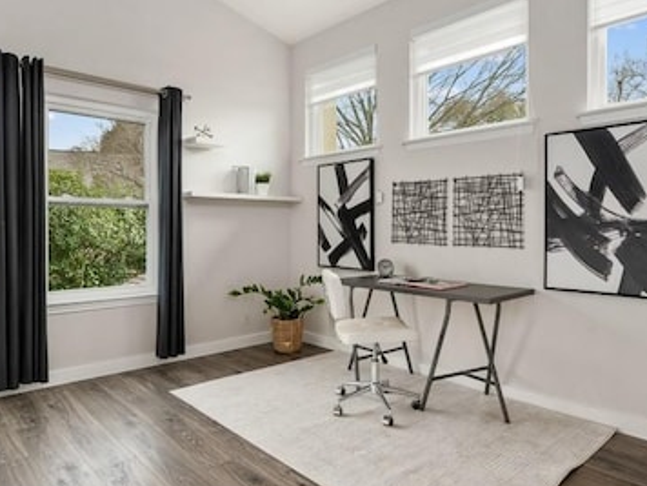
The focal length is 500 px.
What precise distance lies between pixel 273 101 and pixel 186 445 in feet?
11.4

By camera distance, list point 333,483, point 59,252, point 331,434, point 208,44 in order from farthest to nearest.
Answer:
point 208,44 > point 59,252 > point 331,434 > point 333,483

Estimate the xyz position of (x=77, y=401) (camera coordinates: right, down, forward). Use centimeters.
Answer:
(-170, 108, 336)

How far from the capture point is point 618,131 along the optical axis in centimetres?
294

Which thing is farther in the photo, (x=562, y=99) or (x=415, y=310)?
(x=415, y=310)

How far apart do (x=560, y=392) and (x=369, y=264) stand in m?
1.74

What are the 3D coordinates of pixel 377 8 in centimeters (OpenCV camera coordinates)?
(45, -203, 429)

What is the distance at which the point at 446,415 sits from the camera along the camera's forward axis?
3.17 metres

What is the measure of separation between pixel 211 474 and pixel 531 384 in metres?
2.15

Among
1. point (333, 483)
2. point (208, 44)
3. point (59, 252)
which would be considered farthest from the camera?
point (208, 44)

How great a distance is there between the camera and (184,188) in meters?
4.40

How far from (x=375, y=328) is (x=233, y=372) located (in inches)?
56.0

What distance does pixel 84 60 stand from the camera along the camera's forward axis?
377cm

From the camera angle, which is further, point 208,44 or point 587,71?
point 208,44

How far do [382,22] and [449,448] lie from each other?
132 inches

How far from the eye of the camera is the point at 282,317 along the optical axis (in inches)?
183

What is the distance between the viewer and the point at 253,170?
4901 millimetres

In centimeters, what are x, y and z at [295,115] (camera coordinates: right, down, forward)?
(-31, -133, 514)

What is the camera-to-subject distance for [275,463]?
8.43 feet

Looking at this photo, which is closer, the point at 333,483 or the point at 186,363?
the point at 333,483

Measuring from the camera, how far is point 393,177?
4.19m

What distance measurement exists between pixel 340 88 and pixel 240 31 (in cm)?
113

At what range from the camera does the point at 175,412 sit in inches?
126
